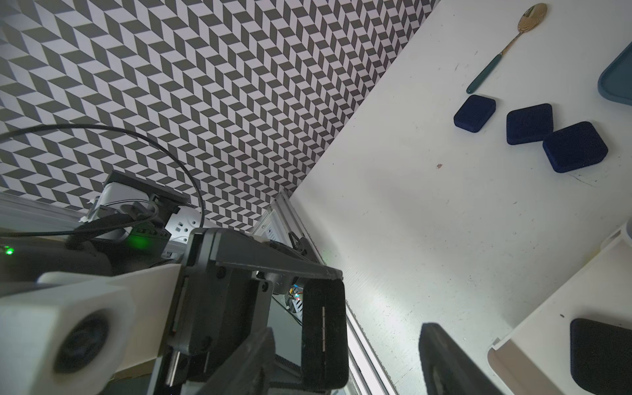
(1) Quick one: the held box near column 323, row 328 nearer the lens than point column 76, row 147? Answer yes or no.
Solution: Yes
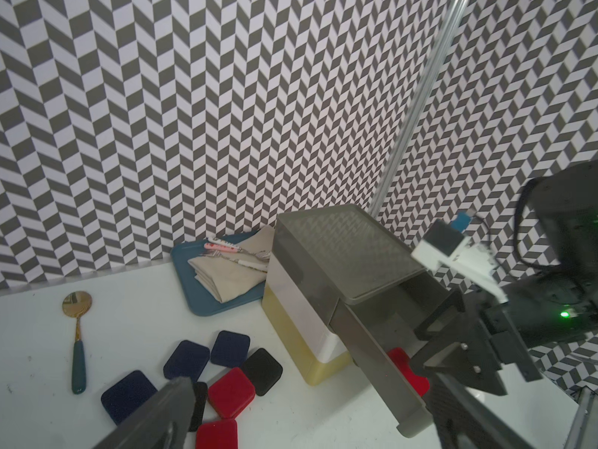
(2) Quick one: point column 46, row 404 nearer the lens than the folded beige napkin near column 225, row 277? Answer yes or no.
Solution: Yes
